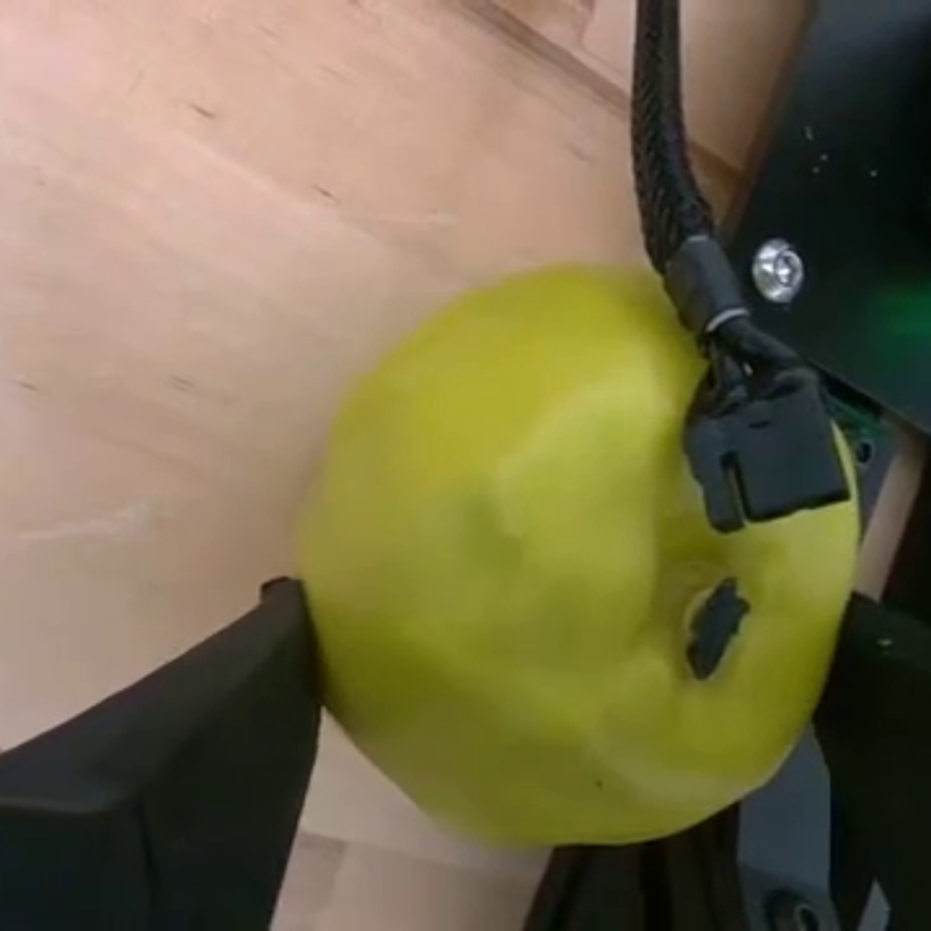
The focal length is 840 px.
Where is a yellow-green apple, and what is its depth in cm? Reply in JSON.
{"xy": [562, 559], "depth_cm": 7.6}
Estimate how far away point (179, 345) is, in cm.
12.5
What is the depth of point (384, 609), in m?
0.082
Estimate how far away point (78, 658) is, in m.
0.122
